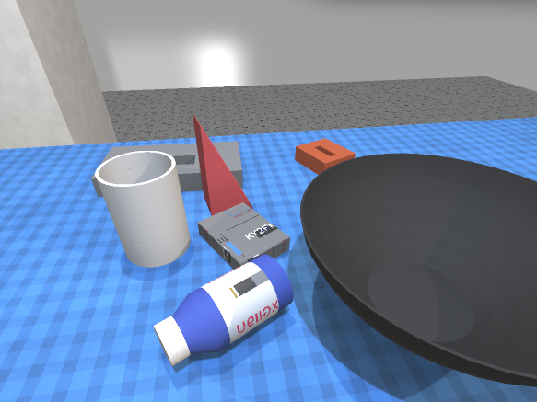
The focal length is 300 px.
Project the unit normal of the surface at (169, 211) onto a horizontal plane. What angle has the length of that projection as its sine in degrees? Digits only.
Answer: 90
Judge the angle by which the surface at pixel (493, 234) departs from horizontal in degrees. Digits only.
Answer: 49
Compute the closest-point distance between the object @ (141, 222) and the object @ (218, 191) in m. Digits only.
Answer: 0.04
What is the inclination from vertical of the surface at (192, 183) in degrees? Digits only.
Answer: 0
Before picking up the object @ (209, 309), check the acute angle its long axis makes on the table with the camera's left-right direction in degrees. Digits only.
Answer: 38
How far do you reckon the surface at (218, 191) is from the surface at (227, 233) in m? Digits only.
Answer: 0.06
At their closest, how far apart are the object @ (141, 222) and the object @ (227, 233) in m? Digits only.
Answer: 0.01
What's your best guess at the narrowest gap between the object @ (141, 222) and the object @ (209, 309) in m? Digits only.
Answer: 0.07
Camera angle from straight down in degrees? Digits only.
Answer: 56
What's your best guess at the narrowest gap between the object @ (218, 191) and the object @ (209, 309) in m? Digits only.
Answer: 0.11
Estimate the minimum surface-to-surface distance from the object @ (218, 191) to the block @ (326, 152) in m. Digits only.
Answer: 0.12
